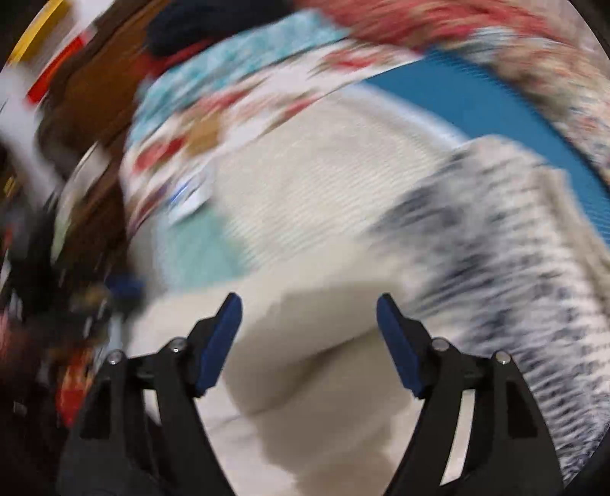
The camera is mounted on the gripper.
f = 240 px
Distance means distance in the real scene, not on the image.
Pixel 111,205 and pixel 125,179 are 15 cm apart.
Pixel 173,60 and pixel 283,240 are 64 cm apart.
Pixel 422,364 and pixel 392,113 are 39 cm apart.
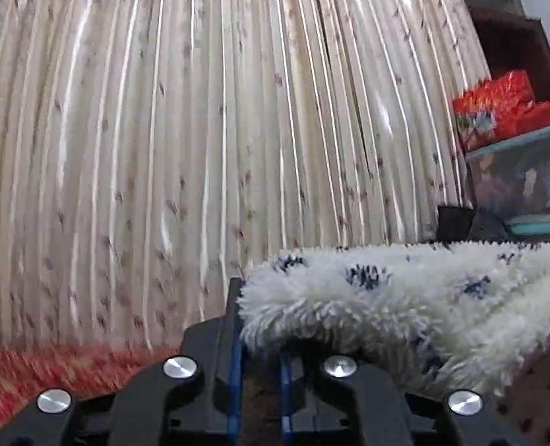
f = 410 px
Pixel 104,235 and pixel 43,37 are 105 cm apart.
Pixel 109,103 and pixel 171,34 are 42 cm apart.
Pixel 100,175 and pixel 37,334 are 75 cm apart.
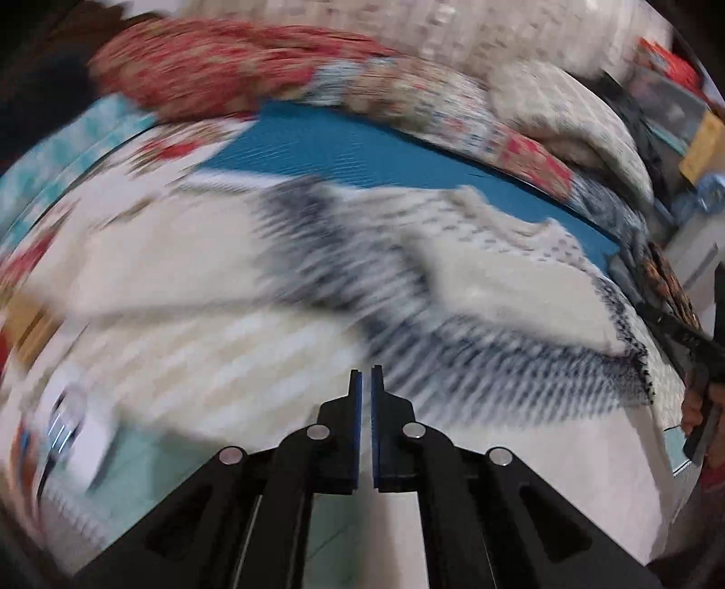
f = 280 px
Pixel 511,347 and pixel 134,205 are 44 cm apart.
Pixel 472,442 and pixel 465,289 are 15 cm apart.
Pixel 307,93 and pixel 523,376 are 67 cm apart.
